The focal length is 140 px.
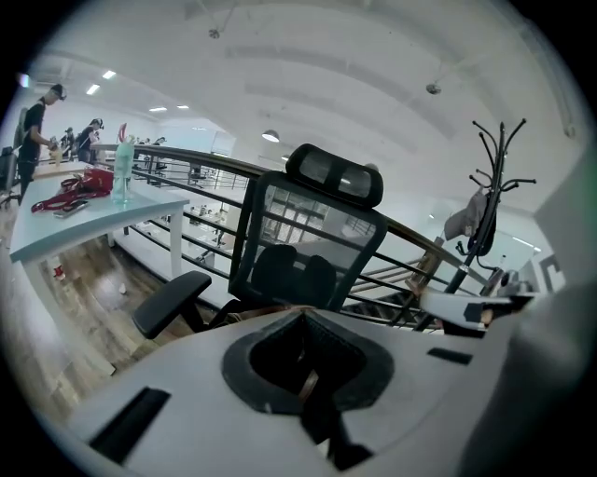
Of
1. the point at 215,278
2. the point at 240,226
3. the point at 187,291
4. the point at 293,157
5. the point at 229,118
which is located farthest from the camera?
the point at 229,118

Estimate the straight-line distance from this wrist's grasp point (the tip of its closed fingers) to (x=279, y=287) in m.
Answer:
0.439

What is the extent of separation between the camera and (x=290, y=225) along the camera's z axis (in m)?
0.508

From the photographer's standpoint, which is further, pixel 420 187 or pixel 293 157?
pixel 420 187

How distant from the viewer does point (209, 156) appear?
0.656 meters

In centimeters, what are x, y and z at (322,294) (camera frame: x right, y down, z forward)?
(8.4, 21.8, 51.9)

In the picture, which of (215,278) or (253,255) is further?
(215,278)

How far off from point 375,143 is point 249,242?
4473 mm

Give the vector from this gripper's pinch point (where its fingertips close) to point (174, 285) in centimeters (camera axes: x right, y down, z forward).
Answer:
(-33.8, 7.0, 17.6)

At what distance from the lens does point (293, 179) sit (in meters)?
0.490

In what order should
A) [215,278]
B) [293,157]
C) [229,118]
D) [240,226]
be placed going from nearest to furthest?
[293,157] → [240,226] → [215,278] → [229,118]

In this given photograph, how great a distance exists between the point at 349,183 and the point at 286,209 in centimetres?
25.1

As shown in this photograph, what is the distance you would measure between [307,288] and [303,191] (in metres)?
0.365

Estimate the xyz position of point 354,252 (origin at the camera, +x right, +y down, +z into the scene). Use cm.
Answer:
(20.2, 5.1, 51.0)

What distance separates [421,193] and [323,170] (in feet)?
15.139

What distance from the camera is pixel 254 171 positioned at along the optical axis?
0.670 metres

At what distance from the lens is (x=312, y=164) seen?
480mm

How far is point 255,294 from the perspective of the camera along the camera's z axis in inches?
20.68

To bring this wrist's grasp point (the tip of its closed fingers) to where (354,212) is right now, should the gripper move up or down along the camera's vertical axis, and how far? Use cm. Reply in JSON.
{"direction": "up", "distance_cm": 15.0}

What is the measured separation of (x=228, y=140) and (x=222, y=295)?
5318 millimetres

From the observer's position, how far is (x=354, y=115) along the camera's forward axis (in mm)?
2691

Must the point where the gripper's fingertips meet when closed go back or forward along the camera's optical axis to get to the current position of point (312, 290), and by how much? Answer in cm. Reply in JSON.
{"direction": "forward", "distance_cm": 40.8}

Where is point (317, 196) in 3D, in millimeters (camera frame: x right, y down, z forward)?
(63, -157, 501)

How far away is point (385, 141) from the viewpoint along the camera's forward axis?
2.992 m

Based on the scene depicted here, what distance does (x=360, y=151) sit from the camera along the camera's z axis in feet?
12.215

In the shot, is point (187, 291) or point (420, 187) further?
point (420, 187)

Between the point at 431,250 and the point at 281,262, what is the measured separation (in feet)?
3.249
